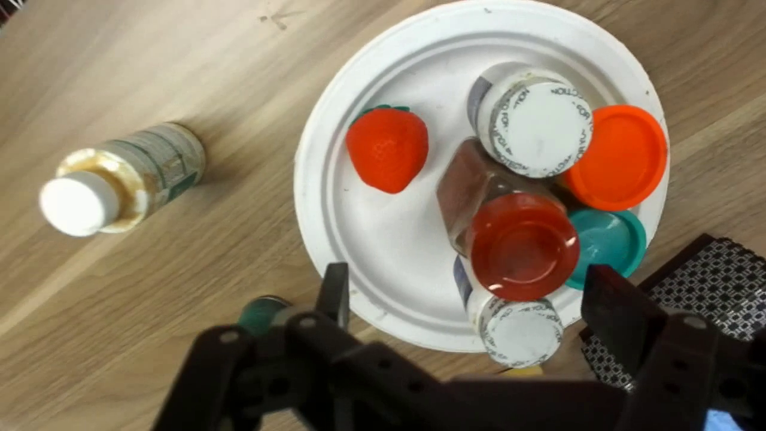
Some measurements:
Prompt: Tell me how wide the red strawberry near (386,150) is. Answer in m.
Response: Approximately 0.045 metres.

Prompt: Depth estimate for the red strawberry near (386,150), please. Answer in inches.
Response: About 9.0 inches.

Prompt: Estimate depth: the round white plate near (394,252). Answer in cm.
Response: The depth is 29.4 centimetres.

